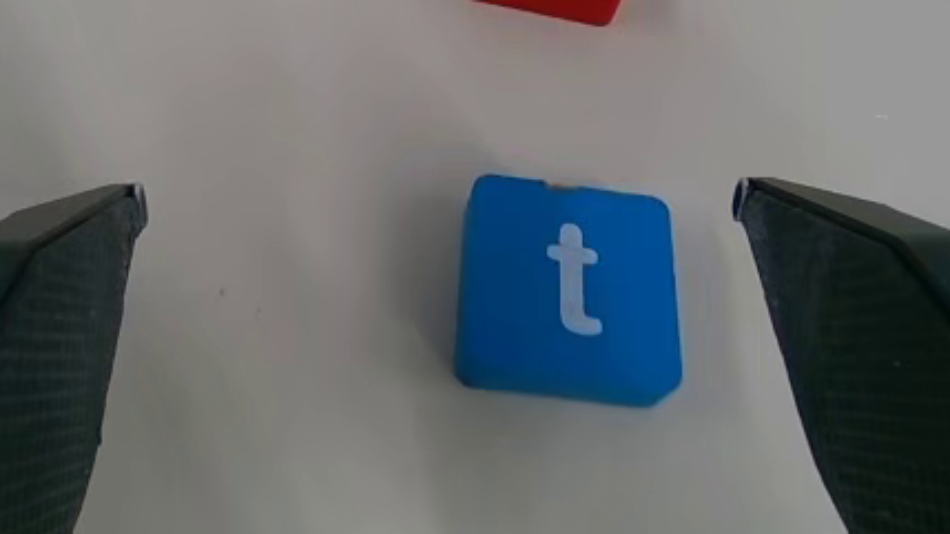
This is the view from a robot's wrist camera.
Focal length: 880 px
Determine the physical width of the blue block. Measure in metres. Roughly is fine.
0.03 m
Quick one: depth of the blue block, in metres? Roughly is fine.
0.12 m
